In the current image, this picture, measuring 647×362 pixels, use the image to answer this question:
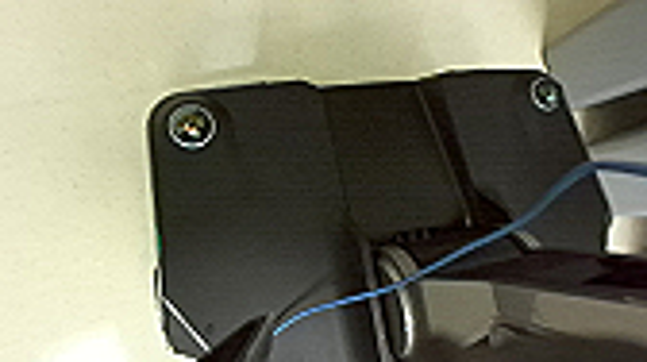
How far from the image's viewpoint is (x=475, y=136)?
51.2cm

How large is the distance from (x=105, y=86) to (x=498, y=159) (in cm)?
72.2

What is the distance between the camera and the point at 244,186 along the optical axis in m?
0.425

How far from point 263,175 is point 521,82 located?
43.6 centimetres

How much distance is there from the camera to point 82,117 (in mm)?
668

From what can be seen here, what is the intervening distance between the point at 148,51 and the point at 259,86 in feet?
1.308

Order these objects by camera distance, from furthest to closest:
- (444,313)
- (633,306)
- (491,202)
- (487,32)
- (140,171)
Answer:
(487,32) > (140,171) > (491,202) > (444,313) > (633,306)

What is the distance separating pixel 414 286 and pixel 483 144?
10.86 inches

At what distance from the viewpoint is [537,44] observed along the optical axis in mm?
958

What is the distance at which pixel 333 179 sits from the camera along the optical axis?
44.1cm

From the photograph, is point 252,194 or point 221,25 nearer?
point 252,194

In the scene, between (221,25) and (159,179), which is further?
(221,25)

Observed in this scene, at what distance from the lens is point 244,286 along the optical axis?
1.293 feet

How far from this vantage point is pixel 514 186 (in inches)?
19.81

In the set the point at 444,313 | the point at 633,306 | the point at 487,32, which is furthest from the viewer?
the point at 487,32

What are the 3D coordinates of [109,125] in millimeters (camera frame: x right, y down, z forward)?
(-413, -109, 675)

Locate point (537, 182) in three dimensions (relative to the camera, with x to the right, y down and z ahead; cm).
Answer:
(31.7, 0.2, 51.7)

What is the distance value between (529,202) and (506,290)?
11.87 inches

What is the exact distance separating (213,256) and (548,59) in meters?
1.007

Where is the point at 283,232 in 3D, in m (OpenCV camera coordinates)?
(-0.048, 0.062, 0.415)

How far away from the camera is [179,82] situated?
2.351ft

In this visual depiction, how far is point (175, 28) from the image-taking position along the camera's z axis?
28.85 inches

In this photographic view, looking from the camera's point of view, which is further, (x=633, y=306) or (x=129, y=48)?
(x=129, y=48)
